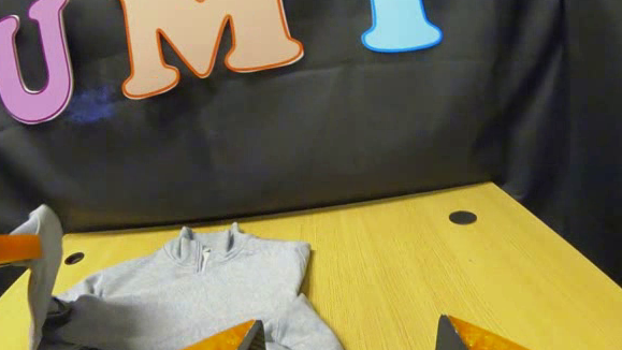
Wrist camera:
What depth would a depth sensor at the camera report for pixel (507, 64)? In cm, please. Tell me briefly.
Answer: Looking through the camera, pixel (507, 64) is about 68.3 cm away.
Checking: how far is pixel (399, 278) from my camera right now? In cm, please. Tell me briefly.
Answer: The z-distance from the camera to pixel (399, 278) is 47.1 cm.
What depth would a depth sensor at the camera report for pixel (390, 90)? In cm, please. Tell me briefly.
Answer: The range from the camera to pixel (390, 90) is 67.5 cm.
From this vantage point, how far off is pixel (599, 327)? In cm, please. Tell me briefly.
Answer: From the lens, pixel (599, 327) is about 27.7 cm away.
